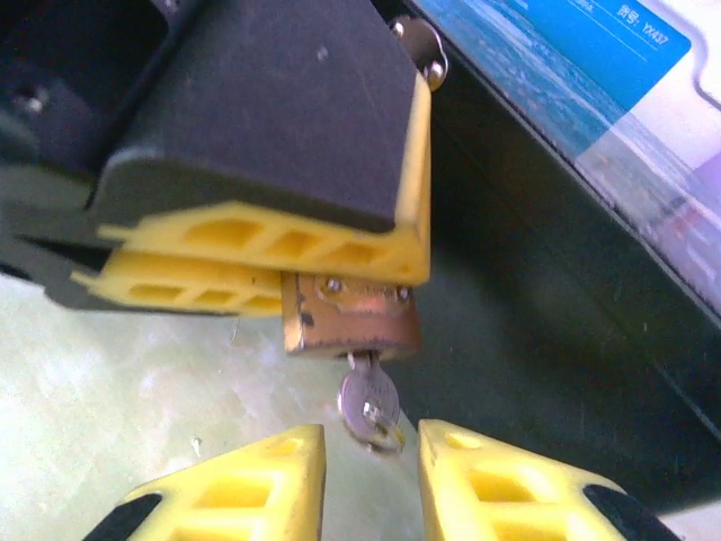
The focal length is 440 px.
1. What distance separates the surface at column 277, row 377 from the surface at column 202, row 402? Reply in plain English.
About 28 mm apart.
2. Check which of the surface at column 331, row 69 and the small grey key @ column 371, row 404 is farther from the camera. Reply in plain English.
The small grey key @ column 371, row 404, by depth.
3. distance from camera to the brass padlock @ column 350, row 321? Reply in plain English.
Looks like 86 mm.
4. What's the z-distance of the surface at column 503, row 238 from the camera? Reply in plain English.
It's roughly 105 mm from the lens.
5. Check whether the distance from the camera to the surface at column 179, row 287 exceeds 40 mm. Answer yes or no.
Yes
